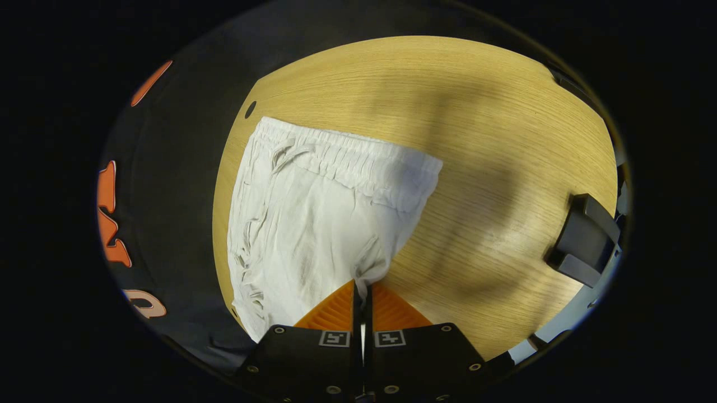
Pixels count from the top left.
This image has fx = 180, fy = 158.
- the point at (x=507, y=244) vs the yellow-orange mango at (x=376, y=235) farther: not in frame
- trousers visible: YES
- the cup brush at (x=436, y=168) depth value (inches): not found
